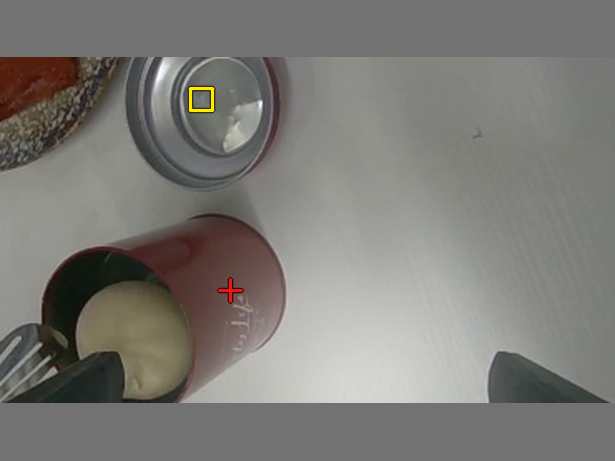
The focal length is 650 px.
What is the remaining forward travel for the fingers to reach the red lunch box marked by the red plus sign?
11.7 centimeters along the approach axis.
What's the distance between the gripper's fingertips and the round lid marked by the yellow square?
Roughly 24.9 centimeters.
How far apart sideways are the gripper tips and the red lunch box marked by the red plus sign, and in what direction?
Maybe 3.6 centimeters left.
